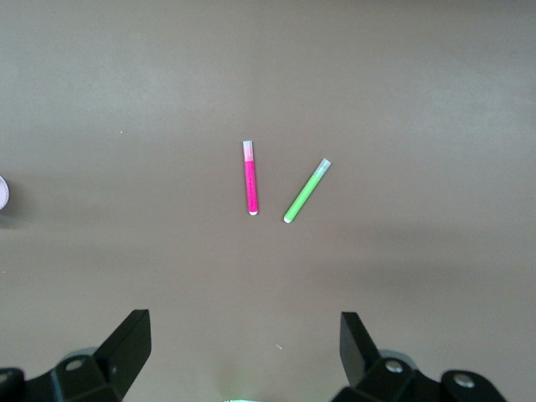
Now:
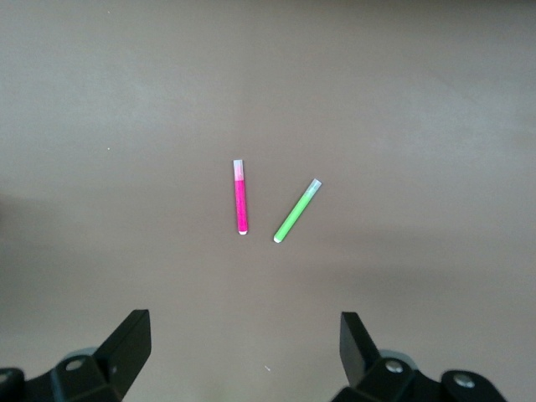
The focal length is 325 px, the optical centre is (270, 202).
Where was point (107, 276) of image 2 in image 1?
[122, 257]
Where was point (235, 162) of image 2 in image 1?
[245, 143]
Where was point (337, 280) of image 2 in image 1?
[347, 260]
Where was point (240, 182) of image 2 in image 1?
[250, 163]
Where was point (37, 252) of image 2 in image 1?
[55, 234]
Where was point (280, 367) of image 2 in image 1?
[291, 346]
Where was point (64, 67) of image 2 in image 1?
[76, 52]
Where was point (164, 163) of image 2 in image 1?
[175, 145]
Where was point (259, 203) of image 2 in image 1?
[269, 184]
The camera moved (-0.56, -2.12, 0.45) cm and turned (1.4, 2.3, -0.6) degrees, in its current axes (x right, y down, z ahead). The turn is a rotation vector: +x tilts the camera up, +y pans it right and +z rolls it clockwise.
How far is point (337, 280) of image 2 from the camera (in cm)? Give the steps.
In image 1: (347, 260)
Lens distortion: small
Corrected for the turn = (347, 260) rotated by (-1.4, -2.3, 0.6) degrees = (333, 268)
Disparity in y = 268 - 280 = -12 px
Pixels from centre = 268 - 202 = 66 px
Depth = (focal length × move down - pixels from centre × move ahead) / disparity = (325 × (-2.12) - 66 × 0.45) / (-12) = (-689 - 29.7) / (-12) = -718.7 / (-12) = 59.9 cm
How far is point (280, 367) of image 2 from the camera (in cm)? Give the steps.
In image 1: (291, 346)
Lens distortion: small
Corrected for the turn = (291, 346) rotated by (-1.4, -2.3, 0.6) degrees = (277, 355)
Disparity in y = 355 - 367 = -12 px
Pixels from centre = 355 - 202 = 153 px
Depth = (focal length × move down - pixels from centre × move ahead) / disparity = (325 × (-2.12) - 153 × 0.45) / (-12) = (-689 - 68.85) / (-12) = -757.85 / (-12) = 63.2 cm
